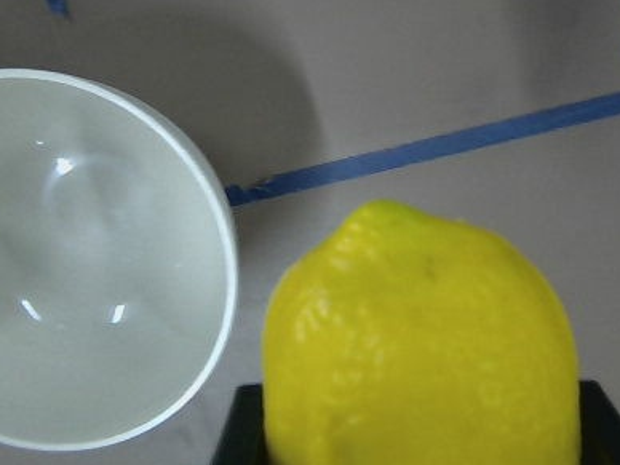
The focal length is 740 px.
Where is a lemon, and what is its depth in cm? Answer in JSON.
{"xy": [419, 360], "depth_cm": 14.0}
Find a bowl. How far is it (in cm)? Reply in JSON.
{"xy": [43, 248], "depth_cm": 35.0}
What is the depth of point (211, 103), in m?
0.334
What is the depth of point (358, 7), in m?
0.322
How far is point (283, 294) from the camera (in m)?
0.157
